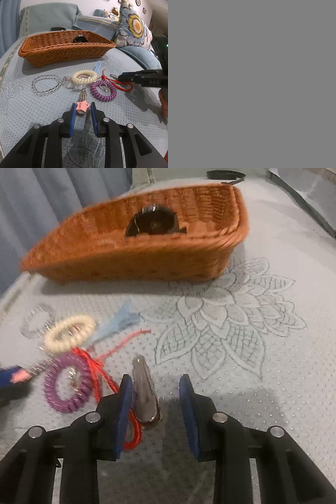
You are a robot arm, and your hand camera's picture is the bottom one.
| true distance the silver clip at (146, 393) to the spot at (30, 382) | 12.9 centimeters |
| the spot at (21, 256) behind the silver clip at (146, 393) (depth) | 30.9 centimeters |
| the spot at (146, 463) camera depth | 10.2 centimeters |
